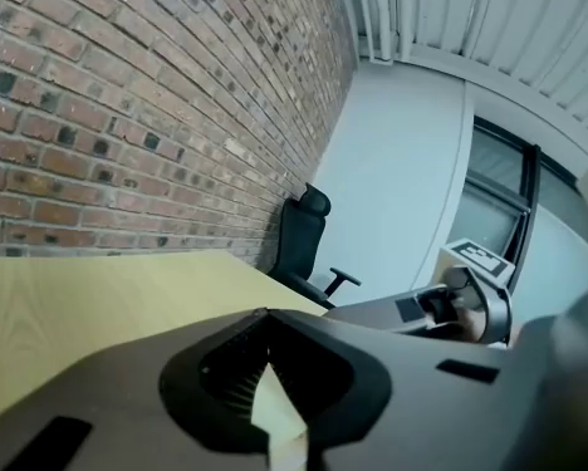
<question>Is it point (426, 124) or point (146, 229) that's farther from the camera?</question>
<answer>point (426, 124)</answer>
<question>Find the depth of point (332, 199).</question>
<answer>1548 millimeters</answer>
<question>Point (211, 327) closer than 200 millimeters to the lens?</question>
<answer>yes</answer>
<question>What distance is point (434, 170) from the camera at?</question>
<answer>1309 millimeters</answer>
<question>What distance is point (114, 131) from the camera at?</question>
<answer>284 millimeters</answer>
<question>Distance of point (155, 279) from camera < 700 millimeters?</question>
<answer>yes</answer>
